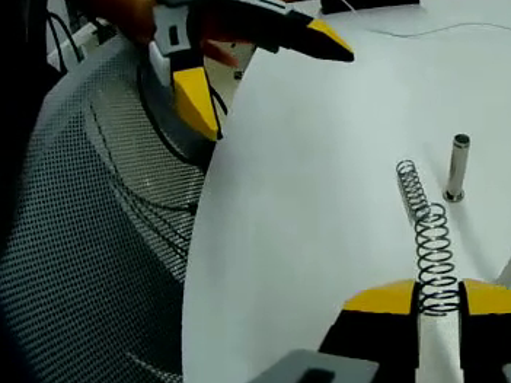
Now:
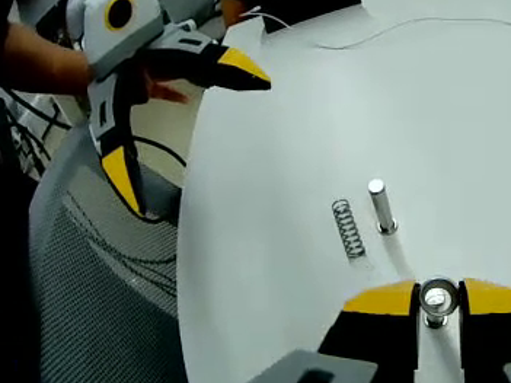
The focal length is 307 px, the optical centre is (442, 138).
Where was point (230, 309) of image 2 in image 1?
[254, 262]
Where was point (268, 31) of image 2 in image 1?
[325, 12]
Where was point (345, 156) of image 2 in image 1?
[408, 127]
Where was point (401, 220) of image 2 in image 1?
[466, 192]
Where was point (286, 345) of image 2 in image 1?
[318, 310]
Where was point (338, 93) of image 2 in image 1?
[400, 73]
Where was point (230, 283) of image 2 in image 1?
[260, 233]
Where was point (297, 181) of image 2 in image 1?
[354, 142]
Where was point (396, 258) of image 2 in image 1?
[460, 228]
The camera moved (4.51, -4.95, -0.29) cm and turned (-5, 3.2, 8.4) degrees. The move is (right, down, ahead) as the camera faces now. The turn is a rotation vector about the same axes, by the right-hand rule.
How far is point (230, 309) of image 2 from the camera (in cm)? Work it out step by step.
Match in image 1: (254, 262)
Lens distortion: too large to triangulate
Estimated depth ≈ 17.8 cm
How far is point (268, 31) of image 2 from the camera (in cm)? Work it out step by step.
Match in image 1: (325, 12)
Lens distortion: too large to triangulate
Estimated depth ≈ 55.6 cm
